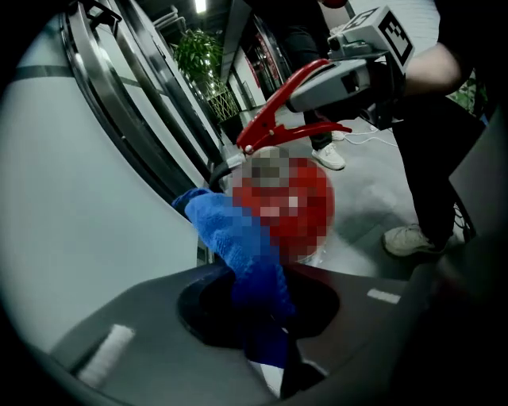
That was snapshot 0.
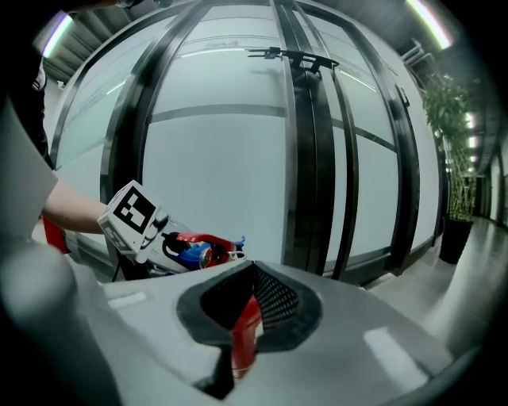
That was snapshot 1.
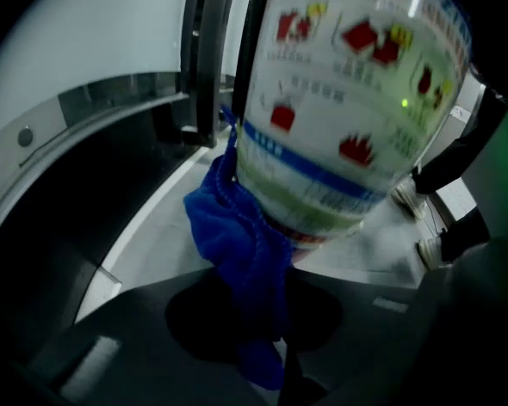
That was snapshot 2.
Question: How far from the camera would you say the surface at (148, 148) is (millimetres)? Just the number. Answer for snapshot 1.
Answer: 383

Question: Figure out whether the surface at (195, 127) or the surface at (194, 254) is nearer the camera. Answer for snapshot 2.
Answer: surface at (194, 254)

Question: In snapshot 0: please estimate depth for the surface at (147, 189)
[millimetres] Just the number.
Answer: 244

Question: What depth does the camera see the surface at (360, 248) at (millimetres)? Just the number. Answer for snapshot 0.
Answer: 340

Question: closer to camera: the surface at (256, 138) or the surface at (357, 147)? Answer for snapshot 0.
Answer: surface at (256, 138)

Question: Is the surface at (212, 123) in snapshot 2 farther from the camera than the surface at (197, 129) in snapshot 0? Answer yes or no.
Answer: No

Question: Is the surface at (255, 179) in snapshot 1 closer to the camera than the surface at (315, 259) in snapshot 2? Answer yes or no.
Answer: No

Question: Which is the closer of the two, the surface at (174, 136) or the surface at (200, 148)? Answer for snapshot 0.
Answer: surface at (174, 136)

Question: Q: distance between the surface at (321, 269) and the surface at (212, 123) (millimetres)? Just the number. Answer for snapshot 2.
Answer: 358

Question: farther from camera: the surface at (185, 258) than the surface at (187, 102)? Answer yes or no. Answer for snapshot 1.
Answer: No

